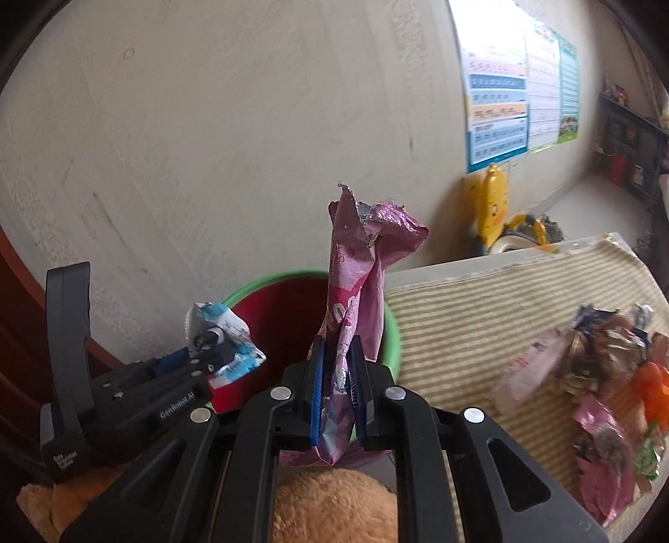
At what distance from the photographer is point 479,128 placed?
52.0cm

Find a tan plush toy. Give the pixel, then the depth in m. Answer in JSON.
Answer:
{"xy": [335, 501], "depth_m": 0.143}

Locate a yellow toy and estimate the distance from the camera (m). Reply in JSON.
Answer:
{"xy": [498, 209], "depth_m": 0.613}

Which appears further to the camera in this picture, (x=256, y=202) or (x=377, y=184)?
(x=377, y=184)

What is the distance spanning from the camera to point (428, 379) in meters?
0.23

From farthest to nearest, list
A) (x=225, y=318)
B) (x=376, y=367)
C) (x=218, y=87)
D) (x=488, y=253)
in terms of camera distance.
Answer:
(x=488, y=253) → (x=218, y=87) → (x=225, y=318) → (x=376, y=367)

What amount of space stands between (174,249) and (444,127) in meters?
0.63

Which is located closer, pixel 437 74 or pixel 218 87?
pixel 218 87

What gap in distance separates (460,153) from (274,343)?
62.2cm

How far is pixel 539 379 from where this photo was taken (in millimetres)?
161

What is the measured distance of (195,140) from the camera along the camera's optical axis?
0.31m

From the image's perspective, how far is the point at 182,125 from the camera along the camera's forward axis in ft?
0.93

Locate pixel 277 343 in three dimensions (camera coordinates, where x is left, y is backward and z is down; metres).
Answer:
(0.096, -0.414, 0.103)

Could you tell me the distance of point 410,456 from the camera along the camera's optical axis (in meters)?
0.05

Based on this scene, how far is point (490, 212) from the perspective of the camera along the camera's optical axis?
0.59 metres

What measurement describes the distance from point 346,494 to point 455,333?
0.653 feet

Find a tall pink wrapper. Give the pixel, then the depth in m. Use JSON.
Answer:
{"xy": [356, 267], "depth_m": 0.113}

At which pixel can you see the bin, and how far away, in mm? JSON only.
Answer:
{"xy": [389, 334], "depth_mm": 241}

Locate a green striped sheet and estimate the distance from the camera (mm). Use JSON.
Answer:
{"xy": [481, 318], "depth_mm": 263}

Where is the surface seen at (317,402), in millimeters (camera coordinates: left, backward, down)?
(6, -76, 39)

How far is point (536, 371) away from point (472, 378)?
2.84 inches

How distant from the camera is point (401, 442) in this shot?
0.193ft
